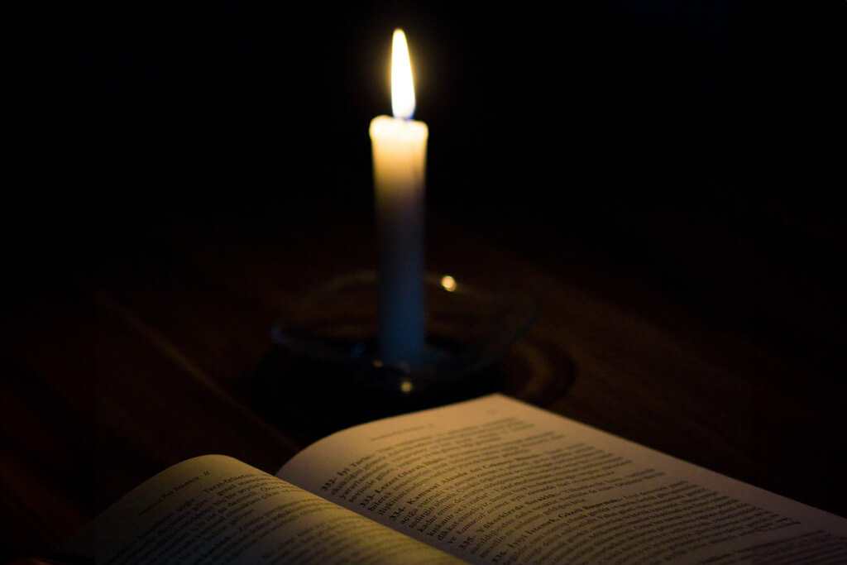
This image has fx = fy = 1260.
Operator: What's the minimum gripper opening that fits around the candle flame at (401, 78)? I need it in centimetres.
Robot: about 0.7 cm
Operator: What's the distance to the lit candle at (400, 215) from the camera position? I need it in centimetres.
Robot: about 49.1 cm
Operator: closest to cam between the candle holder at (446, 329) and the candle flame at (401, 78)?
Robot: the candle flame
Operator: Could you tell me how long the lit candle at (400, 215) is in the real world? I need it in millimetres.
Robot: about 132 mm
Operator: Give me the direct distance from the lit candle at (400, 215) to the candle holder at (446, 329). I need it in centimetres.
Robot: about 8.8 cm
